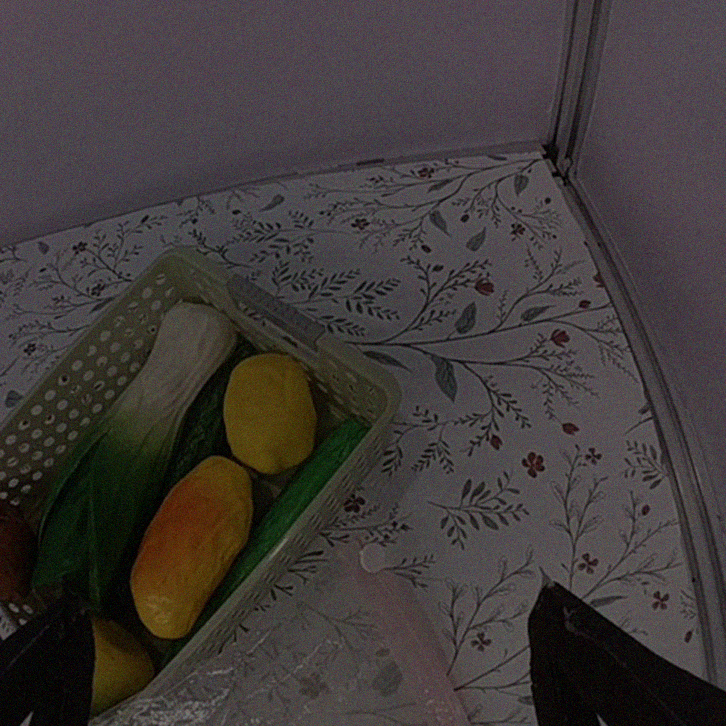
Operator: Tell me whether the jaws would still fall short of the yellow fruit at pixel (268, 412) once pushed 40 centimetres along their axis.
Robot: nope
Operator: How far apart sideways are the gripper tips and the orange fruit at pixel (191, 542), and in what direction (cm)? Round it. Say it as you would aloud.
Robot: six centimetres left
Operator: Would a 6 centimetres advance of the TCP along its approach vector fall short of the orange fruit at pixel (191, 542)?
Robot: yep
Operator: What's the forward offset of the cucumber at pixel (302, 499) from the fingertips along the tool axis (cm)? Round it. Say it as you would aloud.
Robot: seventeen centimetres
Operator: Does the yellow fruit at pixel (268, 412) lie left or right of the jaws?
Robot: left
